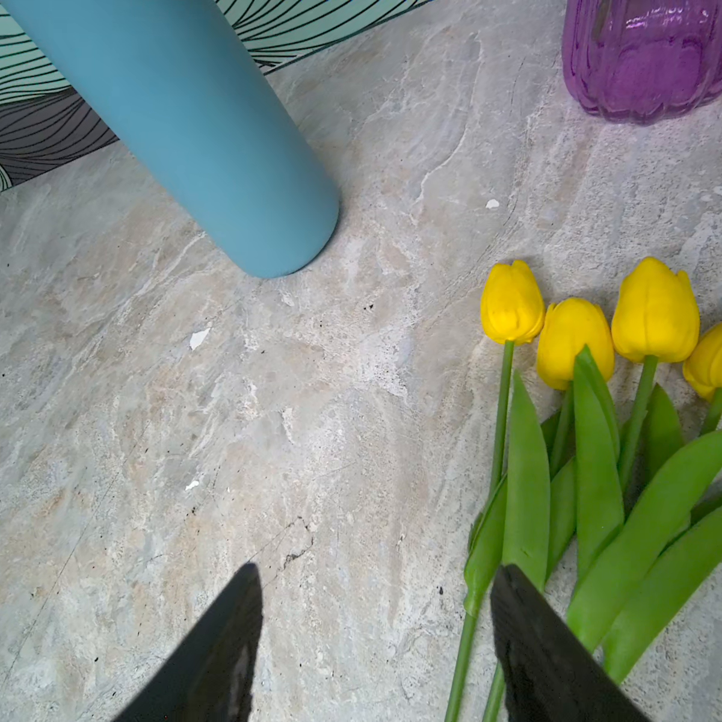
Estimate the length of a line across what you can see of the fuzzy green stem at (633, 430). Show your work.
Real size ~ 5.8 cm
Endpoints: (620, 483), (652, 355)
Apparent size = sqrt((652 - 620)**2 + (483 - 355)**2) = 132 px
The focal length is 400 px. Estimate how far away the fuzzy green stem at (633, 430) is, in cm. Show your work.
Depth = focal length * real size / apparent size = 400 * 5.8 / 132 = 17.6 cm
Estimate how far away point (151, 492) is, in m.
0.297
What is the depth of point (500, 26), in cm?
35.7
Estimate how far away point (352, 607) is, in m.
0.217
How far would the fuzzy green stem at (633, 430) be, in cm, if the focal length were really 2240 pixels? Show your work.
Depth = focal length * real size / apparent size = 2240 * 5.8 / 132 = 98.4 cm
